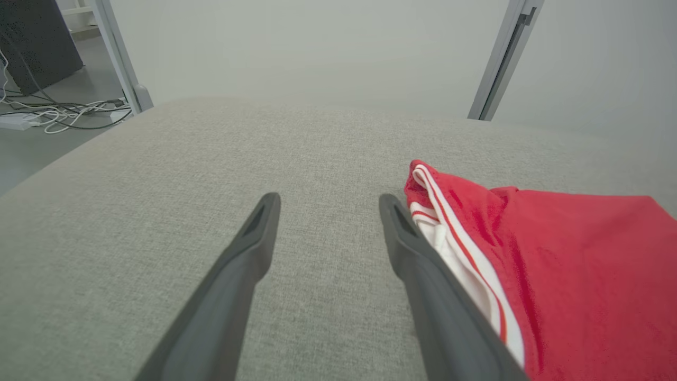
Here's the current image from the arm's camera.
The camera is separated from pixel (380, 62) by 62.9 cm.
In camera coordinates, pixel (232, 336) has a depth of 6.4 cm.
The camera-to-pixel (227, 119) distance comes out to 34.8 cm.
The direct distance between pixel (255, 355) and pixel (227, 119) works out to 29.6 cm.
